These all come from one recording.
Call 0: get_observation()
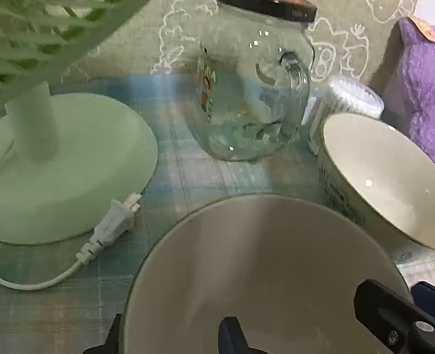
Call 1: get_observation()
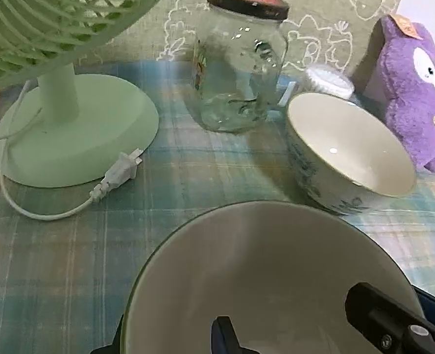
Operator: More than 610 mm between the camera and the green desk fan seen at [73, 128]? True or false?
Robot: False
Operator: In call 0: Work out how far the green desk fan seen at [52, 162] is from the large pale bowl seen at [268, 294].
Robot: approx 171 mm
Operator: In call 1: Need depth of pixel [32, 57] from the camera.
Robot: It's about 133 mm away.
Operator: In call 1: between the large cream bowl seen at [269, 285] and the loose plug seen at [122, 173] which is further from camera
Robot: I think the loose plug.
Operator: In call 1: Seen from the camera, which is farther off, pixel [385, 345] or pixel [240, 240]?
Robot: That would be pixel [240, 240].
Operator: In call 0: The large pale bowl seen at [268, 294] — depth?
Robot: That's 136 mm.
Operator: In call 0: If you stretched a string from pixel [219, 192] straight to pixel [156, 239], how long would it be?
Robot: Roughly 64 mm in a straight line.
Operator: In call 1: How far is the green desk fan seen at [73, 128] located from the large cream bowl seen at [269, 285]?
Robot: It comes to 215 mm.
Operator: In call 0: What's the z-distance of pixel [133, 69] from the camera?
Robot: It's 316 mm away.
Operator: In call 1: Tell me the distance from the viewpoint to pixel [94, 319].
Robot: Maybe 161 mm.
